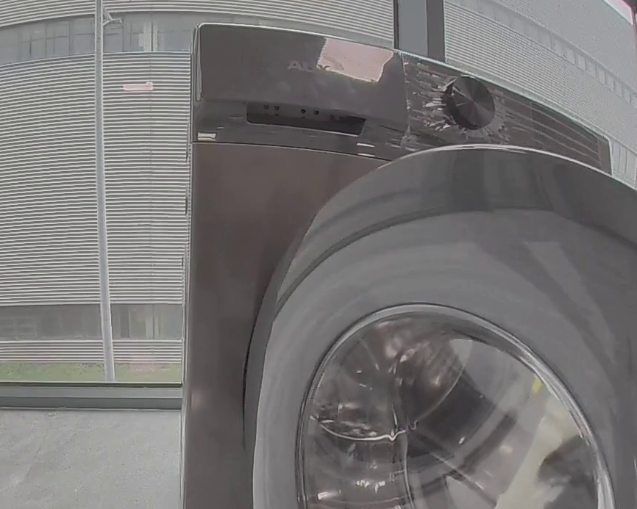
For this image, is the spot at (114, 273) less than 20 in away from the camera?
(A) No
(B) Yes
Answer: (A) No
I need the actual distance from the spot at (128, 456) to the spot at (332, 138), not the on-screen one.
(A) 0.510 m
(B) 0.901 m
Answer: (B) 0.901 m
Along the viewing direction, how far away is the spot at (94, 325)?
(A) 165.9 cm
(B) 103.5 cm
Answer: (B) 103.5 cm
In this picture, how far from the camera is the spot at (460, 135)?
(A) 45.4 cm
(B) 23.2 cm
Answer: (A) 45.4 cm
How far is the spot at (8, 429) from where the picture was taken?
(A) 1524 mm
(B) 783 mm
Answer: (B) 783 mm
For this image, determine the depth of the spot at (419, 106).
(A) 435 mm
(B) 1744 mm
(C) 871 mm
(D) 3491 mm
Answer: (A) 435 mm
